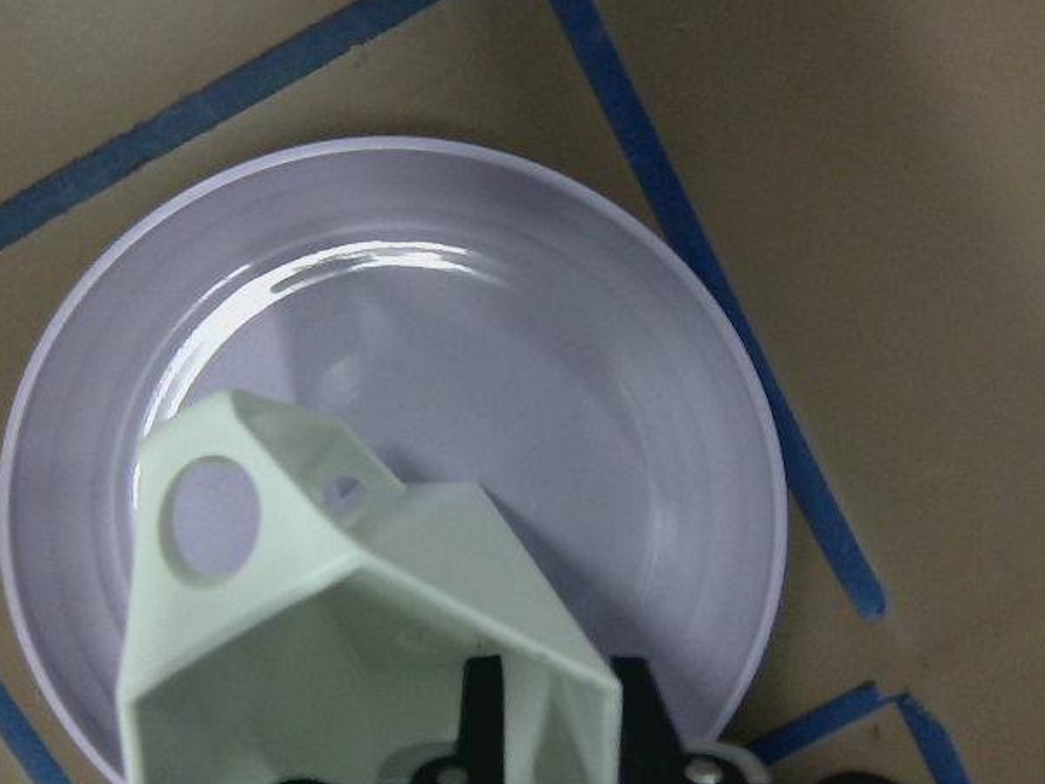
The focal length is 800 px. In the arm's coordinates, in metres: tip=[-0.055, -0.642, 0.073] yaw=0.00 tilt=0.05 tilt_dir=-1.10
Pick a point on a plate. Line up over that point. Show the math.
Plate: at (440, 295)
Spot straight below the gripper: (566, 698)
Gap right in the image ~ -0.027 m
Gap up in the image ~ 0.080 m
Image right, in the arm's axes = (cos(yaw), sin(yaw)) = (cos(0.00), sin(0.00)) = (1.000, 0.000)
Image up, in the arm's axes = (-sin(yaw), cos(yaw)) = (0.000, 1.000)
Move = gap right * image right + gap up * image up = -0.027 * (1.000, 0.000) + 0.080 * (0.000, 1.000) = (-0.027, 0.080) m
Target = tip + move = (-0.055, -0.642) + (-0.027, 0.080) = (-0.082, -0.562) m
Length of the move = sqrt((-0.027)**2 + 0.080**2) = 0.084 m
Lined up to begin with (within 0.02 m)? 0.084 >= 0.02, so no
